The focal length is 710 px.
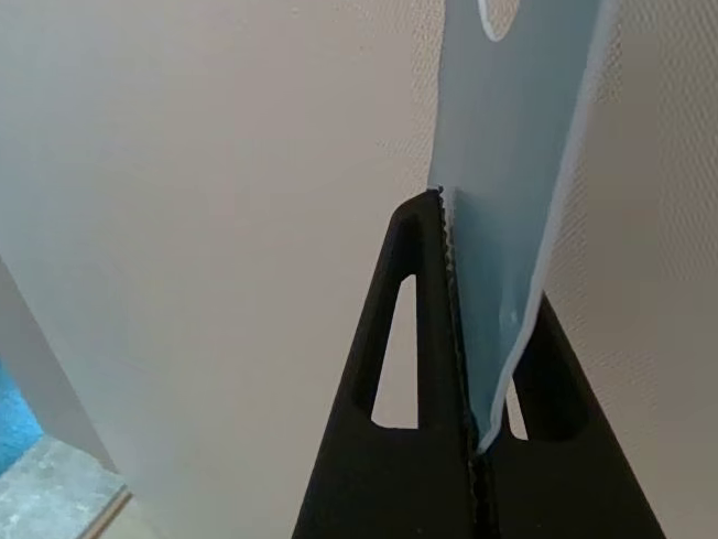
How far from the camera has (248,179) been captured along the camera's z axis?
0.291 metres

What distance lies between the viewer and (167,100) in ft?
0.995

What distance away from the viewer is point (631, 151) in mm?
156

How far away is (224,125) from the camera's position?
0.922 ft

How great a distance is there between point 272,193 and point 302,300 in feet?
0.184

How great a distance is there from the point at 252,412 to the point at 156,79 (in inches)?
8.97

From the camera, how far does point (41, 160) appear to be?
49.3cm

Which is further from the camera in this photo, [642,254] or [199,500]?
[199,500]

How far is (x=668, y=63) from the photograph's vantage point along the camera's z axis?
0.139 m

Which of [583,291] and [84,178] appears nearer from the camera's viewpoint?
[583,291]

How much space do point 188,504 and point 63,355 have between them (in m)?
0.241

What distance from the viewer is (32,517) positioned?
3.840 feet

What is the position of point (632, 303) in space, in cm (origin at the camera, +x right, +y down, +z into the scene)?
(7.1, 0.9, 18.1)

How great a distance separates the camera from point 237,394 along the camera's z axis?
45.3 centimetres

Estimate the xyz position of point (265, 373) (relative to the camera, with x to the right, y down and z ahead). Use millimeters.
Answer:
(-51, 58, 398)

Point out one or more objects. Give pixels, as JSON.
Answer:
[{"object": "sign", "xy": [519, 121]}]

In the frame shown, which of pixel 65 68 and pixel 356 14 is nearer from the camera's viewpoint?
pixel 356 14

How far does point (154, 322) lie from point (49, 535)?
0.821m
